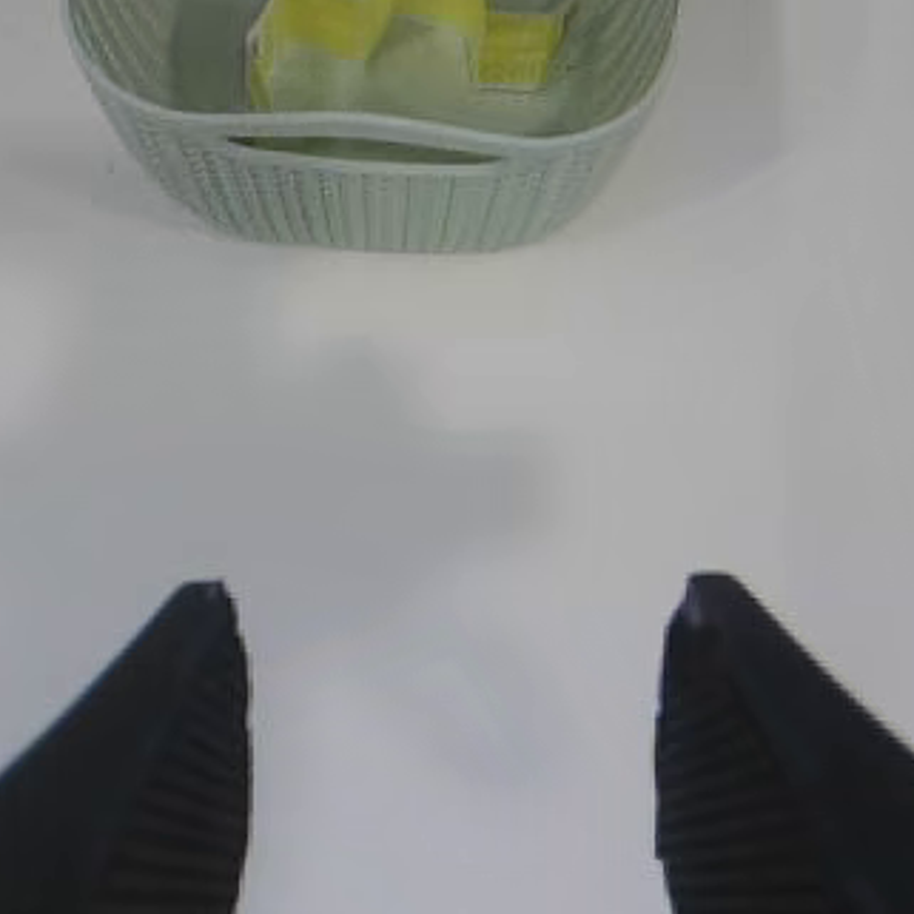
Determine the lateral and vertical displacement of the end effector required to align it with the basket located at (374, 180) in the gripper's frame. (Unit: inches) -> Left: 0.5 in; down: 1.4 in.
